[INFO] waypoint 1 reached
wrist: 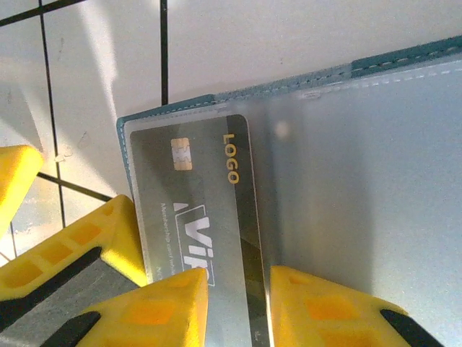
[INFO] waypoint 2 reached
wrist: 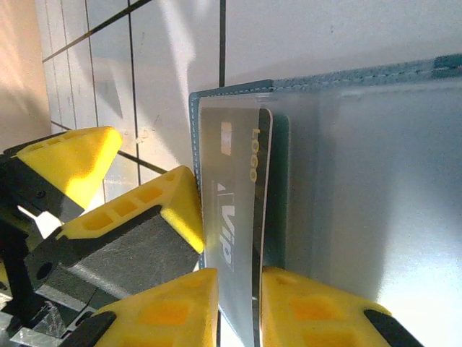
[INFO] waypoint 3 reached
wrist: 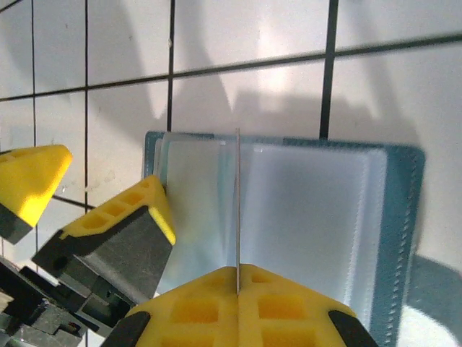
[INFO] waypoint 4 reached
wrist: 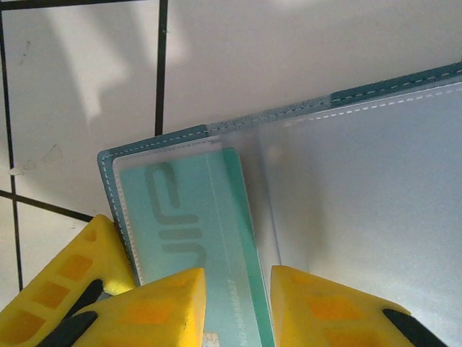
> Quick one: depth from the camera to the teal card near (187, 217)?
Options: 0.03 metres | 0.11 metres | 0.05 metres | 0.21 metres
0.11 metres
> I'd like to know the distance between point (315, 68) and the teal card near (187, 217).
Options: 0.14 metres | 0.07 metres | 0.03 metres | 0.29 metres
0.07 metres
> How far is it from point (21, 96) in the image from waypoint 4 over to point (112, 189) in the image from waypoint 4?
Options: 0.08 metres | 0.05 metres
0.08 metres
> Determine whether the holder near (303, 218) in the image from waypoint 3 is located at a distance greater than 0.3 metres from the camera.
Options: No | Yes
No
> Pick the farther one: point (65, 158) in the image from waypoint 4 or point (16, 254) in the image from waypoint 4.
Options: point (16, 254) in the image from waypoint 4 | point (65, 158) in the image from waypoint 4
point (16, 254) in the image from waypoint 4
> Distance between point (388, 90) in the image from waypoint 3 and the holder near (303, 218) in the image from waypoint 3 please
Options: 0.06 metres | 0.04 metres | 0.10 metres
0.06 metres
